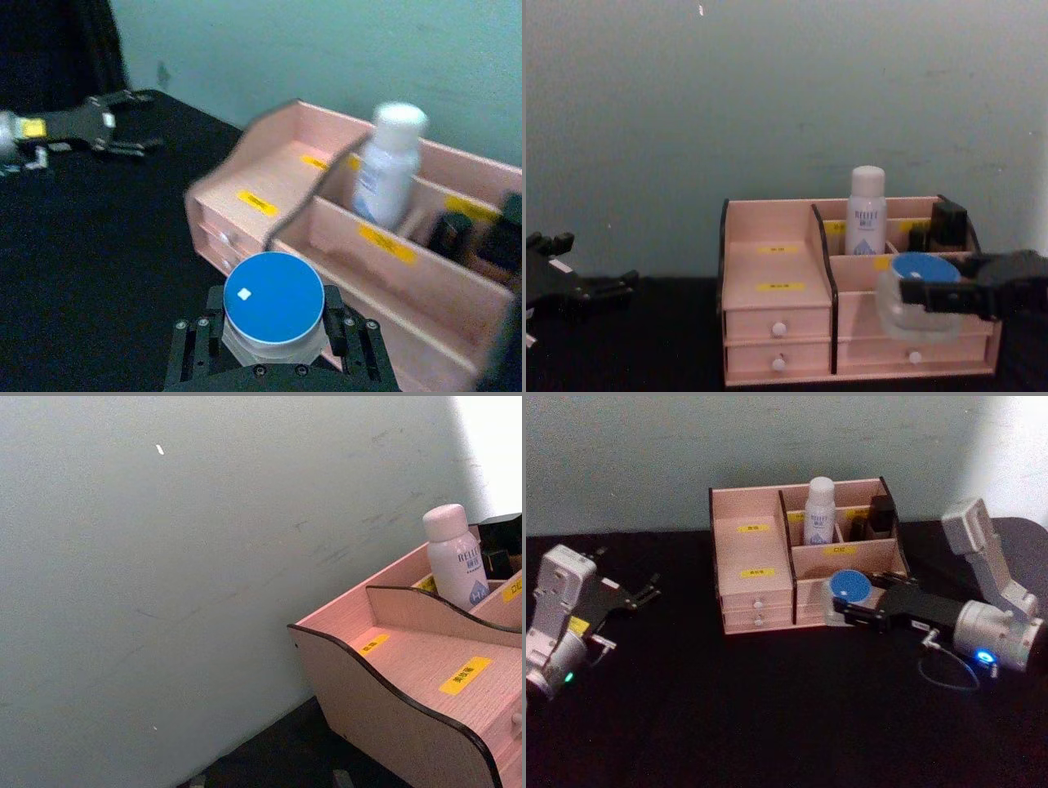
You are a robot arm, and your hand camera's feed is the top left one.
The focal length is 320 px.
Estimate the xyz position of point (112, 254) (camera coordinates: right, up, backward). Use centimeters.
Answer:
(-17.8, -7.2, -38.7)

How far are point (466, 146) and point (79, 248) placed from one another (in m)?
0.478

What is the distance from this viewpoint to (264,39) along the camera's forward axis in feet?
1.680

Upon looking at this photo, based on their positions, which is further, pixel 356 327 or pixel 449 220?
pixel 449 220

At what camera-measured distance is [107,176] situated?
527 millimetres

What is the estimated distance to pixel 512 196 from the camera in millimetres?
225

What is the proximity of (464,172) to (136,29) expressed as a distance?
0.811 m

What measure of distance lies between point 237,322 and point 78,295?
27.7 cm

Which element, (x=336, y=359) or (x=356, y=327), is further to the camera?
(x=336, y=359)

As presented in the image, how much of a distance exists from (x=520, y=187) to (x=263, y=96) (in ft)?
1.335

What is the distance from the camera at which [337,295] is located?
15.1cm

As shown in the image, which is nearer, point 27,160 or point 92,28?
point 27,160

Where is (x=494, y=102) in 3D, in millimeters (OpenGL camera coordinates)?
(241, 95, -326)

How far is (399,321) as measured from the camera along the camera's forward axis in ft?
0.694

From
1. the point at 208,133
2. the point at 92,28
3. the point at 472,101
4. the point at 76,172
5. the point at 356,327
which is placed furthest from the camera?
the point at 92,28

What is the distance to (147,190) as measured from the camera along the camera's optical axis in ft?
1.608

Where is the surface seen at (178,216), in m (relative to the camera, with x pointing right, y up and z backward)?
(-0.110, -0.028, -0.440)

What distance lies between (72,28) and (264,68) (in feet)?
1.890

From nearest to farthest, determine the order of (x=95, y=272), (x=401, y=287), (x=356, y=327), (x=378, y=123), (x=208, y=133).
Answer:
(x=356, y=327) → (x=378, y=123) → (x=401, y=287) → (x=95, y=272) → (x=208, y=133)

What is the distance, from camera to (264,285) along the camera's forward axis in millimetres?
152

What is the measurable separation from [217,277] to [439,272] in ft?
0.717

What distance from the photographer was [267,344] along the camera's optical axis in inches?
5.43

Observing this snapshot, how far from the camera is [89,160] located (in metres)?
0.567
